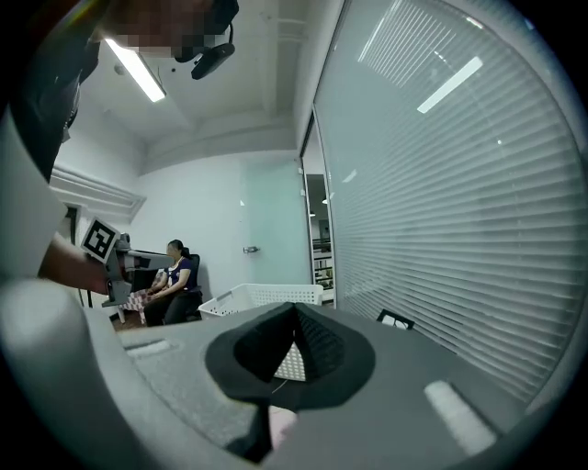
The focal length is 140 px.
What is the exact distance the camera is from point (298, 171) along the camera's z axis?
2.00m

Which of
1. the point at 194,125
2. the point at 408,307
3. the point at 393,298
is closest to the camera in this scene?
the point at 408,307

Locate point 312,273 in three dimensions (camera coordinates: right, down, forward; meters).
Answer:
(0.265, 0.550, 1.961)

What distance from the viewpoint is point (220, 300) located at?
437mm

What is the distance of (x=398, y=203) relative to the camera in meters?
0.42

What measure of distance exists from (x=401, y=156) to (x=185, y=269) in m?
2.18

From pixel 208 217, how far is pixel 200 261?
0.67 metres

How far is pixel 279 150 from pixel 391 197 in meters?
2.07

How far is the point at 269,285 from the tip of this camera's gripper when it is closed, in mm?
481

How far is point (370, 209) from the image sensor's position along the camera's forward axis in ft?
1.92

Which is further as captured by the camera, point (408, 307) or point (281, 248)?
point (281, 248)

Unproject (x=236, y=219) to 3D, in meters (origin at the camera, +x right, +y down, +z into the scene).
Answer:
(-0.830, -0.221, 1.895)

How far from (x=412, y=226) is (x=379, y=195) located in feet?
0.65

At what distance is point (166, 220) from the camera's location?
1.79 meters

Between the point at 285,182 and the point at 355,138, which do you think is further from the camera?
the point at 285,182

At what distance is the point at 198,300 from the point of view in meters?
1.49

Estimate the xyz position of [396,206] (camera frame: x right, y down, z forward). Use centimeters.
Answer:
(37.0, -10.6, 43.3)

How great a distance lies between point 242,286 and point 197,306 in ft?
5.05

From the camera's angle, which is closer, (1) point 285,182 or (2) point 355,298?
(2) point 355,298

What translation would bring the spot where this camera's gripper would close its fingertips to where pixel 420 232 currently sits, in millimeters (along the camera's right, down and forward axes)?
(398, -61, 238)

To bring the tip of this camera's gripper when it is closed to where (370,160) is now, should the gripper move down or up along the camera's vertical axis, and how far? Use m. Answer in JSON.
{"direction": "up", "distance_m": 0.389}

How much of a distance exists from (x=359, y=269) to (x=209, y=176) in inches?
91.51

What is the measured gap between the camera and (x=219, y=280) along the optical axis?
1855mm

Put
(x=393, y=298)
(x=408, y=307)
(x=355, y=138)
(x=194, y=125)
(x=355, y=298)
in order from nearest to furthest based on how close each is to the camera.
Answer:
(x=408, y=307) < (x=393, y=298) < (x=355, y=138) < (x=355, y=298) < (x=194, y=125)

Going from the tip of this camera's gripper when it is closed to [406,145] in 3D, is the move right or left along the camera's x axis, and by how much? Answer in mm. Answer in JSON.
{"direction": "right", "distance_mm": 376}

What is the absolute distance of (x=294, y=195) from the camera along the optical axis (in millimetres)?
1973

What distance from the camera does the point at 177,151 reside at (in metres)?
1.91
